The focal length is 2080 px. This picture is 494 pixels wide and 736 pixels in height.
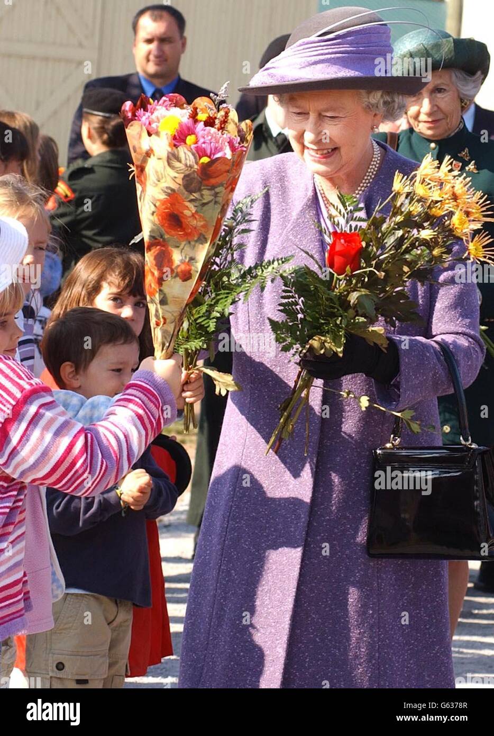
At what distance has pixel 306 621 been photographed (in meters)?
4.56

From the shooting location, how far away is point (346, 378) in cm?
464

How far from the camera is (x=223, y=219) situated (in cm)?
435

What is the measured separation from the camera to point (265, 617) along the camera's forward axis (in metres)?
4.56

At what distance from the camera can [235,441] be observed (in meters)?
4.78

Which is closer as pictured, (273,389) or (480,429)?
(273,389)

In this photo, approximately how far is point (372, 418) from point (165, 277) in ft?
2.10

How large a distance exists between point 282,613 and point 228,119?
1085 millimetres

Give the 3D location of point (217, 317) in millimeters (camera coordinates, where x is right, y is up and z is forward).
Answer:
(-63, 107, 4453)

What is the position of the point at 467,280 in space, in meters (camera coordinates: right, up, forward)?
(0.49, 0.19, 4.63)

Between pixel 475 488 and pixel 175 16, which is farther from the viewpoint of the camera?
pixel 175 16

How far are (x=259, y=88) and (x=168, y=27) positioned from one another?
713cm

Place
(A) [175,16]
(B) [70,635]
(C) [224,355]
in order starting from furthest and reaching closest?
(A) [175,16]
(C) [224,355]
(B) [70,635]

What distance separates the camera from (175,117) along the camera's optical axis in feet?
13.6

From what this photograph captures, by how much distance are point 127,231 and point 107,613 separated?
163 inches

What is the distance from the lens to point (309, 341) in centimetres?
423

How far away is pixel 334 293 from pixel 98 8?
51.9ft

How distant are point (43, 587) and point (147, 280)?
720 mm

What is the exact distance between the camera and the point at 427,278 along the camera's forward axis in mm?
4346

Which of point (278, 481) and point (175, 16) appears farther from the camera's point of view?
point (175, 16)

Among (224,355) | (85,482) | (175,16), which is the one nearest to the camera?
(85,482)

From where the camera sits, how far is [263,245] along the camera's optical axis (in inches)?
187

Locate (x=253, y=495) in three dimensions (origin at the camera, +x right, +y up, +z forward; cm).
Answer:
(1, -29, 467)
